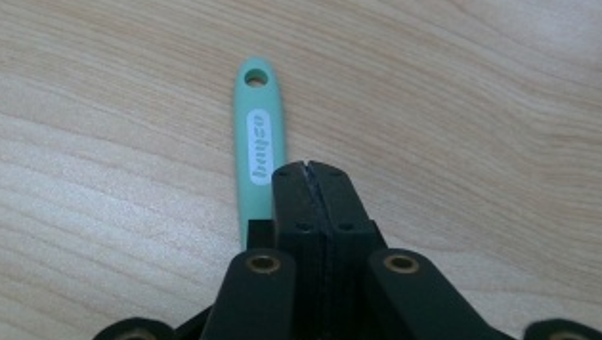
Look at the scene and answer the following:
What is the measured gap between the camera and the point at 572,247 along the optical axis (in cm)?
12.7

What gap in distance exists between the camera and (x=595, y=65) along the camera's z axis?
15.3cm

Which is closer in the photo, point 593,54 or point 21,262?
point 21,262

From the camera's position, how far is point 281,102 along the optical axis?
0.133m

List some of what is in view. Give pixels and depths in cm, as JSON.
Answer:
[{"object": "mint-green handle", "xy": [257, 146], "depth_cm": 11.1}]

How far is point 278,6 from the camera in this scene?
0.151 metres

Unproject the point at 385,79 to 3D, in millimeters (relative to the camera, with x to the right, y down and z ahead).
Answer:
(28, -31, 143)

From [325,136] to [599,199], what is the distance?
86 mm

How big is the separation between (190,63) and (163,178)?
0.137 ft

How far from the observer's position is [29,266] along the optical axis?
10.9cm

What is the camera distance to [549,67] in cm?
15.1

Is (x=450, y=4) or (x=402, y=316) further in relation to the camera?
(x=450, y=4)

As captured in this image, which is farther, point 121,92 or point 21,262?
point 121,92

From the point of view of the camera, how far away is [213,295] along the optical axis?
11.1 centimetres

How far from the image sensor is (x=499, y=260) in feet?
0.404

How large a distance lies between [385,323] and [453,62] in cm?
11.1

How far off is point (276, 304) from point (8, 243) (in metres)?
0.093

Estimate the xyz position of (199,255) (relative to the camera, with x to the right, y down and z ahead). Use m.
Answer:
(-0.029, 0.024, 0.115)
